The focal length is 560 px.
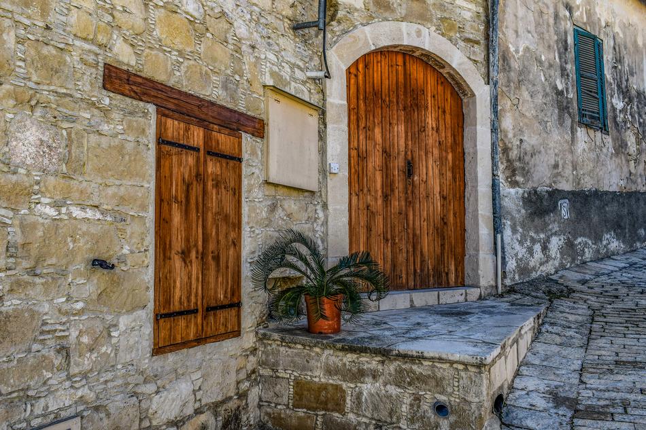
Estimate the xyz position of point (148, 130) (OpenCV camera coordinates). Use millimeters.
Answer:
(-1133, -548, 3607)

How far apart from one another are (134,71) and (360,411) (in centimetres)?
276

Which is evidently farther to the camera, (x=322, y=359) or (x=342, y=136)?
(x=342, y=136)

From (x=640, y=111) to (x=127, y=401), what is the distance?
32.7ft

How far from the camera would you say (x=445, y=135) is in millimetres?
6508

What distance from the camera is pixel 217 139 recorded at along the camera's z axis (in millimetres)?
4156

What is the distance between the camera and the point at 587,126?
27.1 feet

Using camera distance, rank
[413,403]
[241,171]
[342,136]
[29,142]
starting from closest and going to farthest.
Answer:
[29,142] < [413,403] < [241,171] < [342,136]

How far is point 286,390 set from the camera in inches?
169

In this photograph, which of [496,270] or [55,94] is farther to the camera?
[496,270]

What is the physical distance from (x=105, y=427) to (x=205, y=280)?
1160 mm

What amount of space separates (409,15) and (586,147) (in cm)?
384

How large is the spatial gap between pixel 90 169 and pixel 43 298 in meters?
0.77

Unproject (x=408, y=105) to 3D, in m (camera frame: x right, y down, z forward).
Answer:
(0.95, -1.22, 6.21)

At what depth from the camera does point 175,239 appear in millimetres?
3770

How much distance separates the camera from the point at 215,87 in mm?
4184

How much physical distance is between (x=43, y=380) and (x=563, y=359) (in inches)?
153

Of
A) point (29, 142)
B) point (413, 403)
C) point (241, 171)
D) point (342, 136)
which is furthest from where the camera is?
point (342, 136)

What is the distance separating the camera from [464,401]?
351cm

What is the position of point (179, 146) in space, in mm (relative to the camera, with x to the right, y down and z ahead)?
(-986, -473, 3826)

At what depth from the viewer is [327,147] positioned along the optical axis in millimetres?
5348

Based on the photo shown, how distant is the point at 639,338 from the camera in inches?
194
